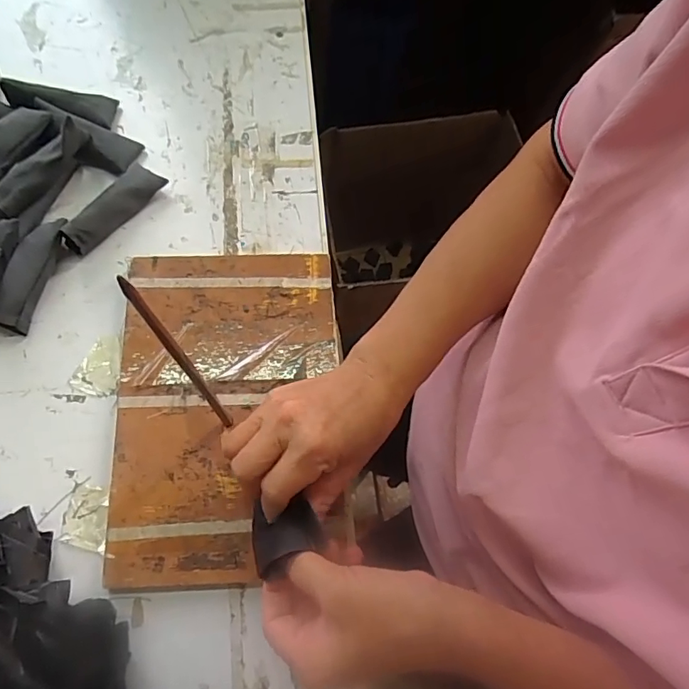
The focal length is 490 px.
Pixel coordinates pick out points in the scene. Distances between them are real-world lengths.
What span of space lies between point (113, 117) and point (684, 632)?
1.942ft

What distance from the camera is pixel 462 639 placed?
22.9cm

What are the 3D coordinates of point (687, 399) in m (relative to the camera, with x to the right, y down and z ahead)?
(0.135, 0.023, 0.209)

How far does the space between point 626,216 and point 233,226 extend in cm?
32.5

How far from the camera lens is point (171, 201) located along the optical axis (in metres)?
0.473

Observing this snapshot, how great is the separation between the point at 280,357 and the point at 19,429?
0.221 meters

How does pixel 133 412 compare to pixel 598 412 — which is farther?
pixel 133 412

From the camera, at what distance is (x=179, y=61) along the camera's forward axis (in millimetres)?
541

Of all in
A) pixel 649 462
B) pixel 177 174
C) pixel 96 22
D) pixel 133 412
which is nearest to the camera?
pixel 649 462

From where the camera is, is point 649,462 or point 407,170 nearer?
point 649,462

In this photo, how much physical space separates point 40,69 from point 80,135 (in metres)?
0.141

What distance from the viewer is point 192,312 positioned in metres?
0.417

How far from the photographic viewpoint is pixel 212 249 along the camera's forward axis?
45.8 cm

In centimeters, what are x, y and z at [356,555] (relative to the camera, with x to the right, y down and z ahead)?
(0.6, 12.8, 29.0)

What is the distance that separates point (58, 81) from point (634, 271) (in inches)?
21.59

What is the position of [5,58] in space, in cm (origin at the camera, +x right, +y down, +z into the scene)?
(-36.1, -30.3, 51.1)

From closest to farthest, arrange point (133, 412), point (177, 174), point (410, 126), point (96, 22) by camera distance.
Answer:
point (133, 412)
point (177, 174)
point (96, 22)
point (410, 126)

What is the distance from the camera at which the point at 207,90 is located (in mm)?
527

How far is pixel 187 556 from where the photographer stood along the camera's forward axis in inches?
13.42

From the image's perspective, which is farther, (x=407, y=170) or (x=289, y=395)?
(x=407, y=170)

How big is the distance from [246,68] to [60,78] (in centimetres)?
19.3

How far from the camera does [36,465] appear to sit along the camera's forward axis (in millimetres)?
364

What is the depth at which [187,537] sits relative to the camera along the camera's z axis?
0.346 m
